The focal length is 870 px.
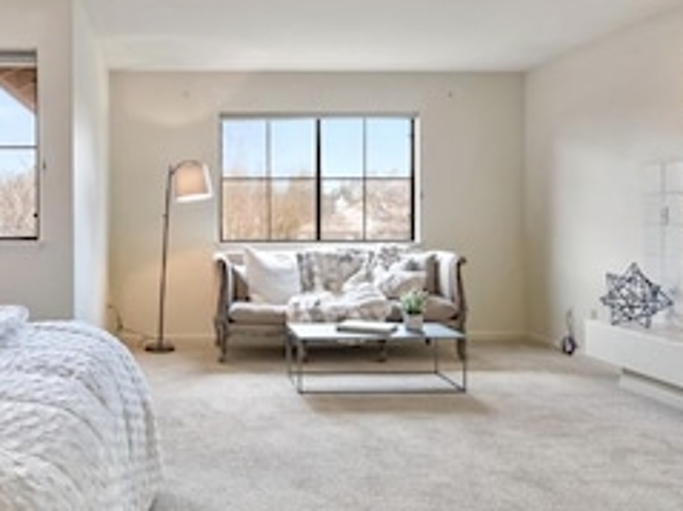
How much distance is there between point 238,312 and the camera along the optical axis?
20.5ft

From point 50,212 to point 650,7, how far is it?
3.74 meters

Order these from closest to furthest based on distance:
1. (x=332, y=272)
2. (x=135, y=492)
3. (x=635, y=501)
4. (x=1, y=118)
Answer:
(x=135, y=492) < (x=635, y=501) < (x=1, y=118) < (x=332, y=272)

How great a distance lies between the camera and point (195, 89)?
7200 millimetres

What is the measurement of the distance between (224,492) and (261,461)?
45 cm

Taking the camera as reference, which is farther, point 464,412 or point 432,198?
point 432,198

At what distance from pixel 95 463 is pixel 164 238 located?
5525 millimetres

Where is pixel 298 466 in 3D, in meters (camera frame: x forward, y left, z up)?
(3.60, 0.20, -0.86)

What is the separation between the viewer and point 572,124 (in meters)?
6.89

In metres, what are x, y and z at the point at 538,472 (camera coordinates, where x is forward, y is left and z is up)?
(3.68, -0.76, -0.86)

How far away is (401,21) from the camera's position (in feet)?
18.4

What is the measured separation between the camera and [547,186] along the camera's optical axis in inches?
291

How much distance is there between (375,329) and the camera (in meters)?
5.23

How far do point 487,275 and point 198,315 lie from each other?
8.20 ft

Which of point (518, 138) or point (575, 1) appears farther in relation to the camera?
point (518, 138)

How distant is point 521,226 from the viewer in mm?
7841

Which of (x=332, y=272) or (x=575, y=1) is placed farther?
(x=332, y=272)

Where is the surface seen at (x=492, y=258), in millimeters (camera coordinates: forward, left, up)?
(7788, -1242, -15)

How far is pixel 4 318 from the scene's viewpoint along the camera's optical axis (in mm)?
2555

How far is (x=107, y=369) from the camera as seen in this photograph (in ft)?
7.91

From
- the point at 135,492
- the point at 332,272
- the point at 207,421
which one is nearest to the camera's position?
the point at 135,492

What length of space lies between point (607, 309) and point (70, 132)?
12.4 ft

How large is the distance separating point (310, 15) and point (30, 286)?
240 cm
